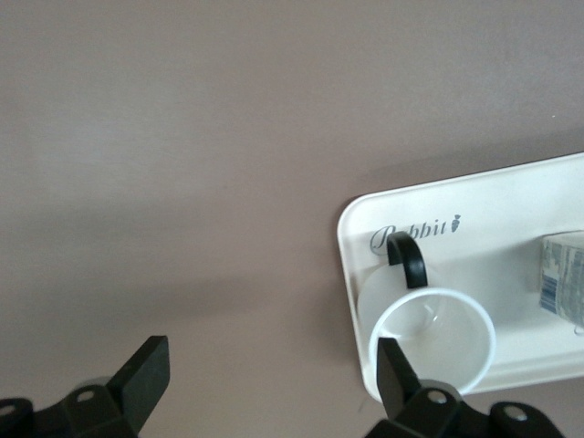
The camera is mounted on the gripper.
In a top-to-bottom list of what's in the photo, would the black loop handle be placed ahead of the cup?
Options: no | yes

yes

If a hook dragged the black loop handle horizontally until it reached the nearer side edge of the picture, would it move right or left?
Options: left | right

right

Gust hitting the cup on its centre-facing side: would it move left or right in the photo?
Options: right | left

right

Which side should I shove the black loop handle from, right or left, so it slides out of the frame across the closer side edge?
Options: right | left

left

